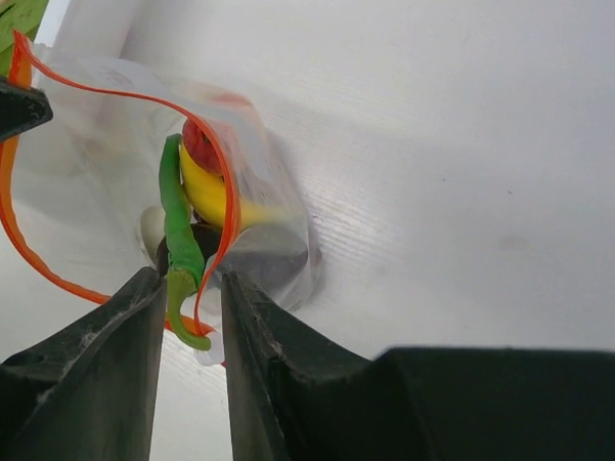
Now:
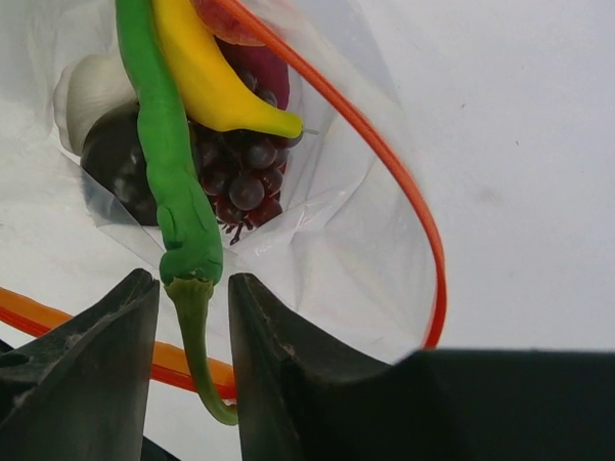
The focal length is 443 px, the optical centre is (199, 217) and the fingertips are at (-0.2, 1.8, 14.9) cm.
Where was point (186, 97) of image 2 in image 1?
[197, 209]
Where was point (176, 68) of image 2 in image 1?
[193, 195]
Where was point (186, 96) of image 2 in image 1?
[197, 209]
